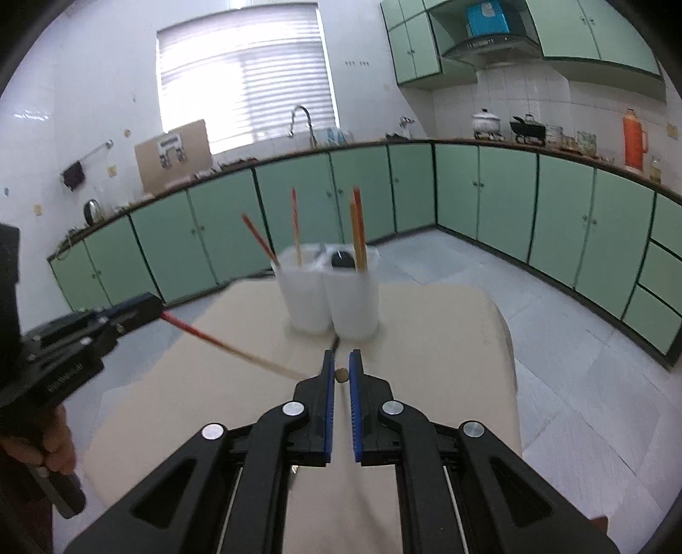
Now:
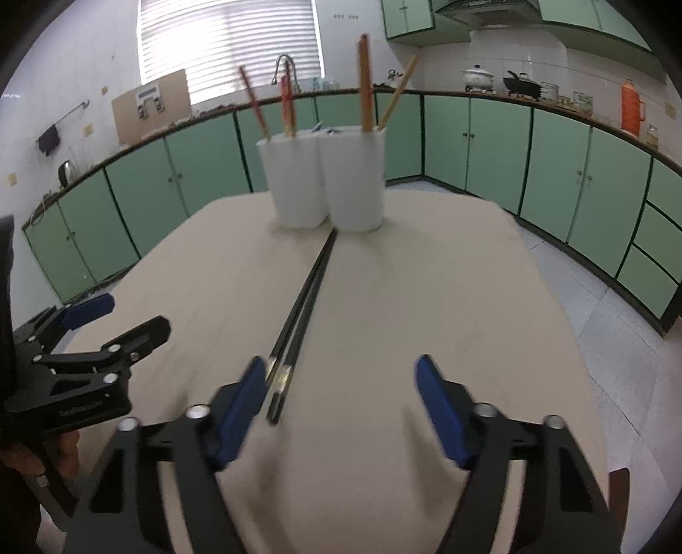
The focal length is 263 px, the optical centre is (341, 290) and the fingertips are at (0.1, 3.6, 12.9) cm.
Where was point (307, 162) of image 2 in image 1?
[313, 289]
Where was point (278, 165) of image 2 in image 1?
[291, 288]
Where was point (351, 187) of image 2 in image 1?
[349, 311]
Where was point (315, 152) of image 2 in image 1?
[320, 284]
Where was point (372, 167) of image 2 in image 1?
[363, 298]
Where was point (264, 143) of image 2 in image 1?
[277, 270]
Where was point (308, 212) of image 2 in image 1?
[316, 322]
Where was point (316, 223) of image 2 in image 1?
[323, 327]
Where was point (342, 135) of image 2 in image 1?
[341, 273]
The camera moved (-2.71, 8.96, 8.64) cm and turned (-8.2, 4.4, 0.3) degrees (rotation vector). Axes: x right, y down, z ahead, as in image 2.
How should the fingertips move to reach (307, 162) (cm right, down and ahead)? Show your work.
Match in image 1: (313, 289)
Lens distortion: too large to triangulate
Depth by eye ≈ 26.6 cm
Right of the camera ≈ -3.8 cm
Down from the camera ≈ -14.2 cm
Offset = (right, down, depth) - fingertips = (-3.8, -14.2, 26.6) - (0.1, 3.6, 12.9) = (-3.9, -17.8, 13.7) cm
Between the fingers? no
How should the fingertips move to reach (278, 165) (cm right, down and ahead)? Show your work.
Match in image 1: (291, 288)
Lens distortion: too large to triangulate
Depth by eye ≈ 27.3 cm
Right of the camera ≈ -7.2 cm
Down from the camera ≈ -14.4 cm
Offset = (right, down, depth) - fingertips = (-7.2, -14.4, 27.3) - (0.1, 3.6, 12.9) = (-7.3, -18.0, 14.4) cm
Between the fingers? no
